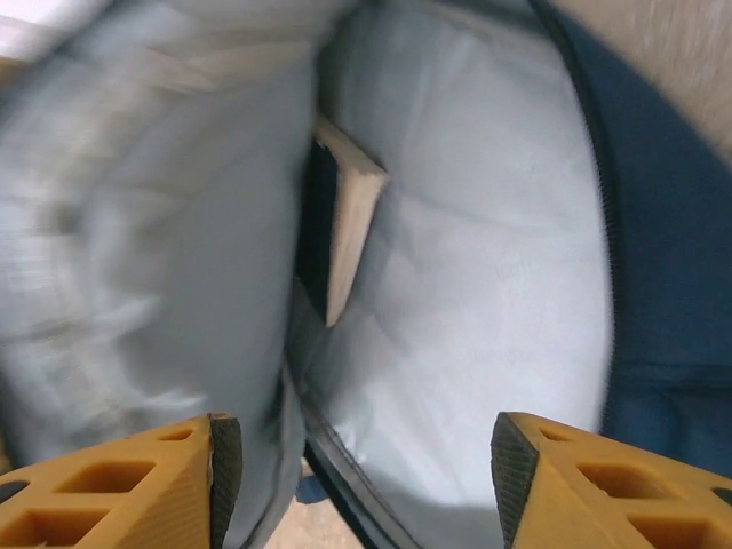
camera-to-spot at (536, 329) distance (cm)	24.5
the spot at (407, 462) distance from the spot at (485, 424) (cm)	8.5
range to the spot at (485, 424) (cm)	27.5
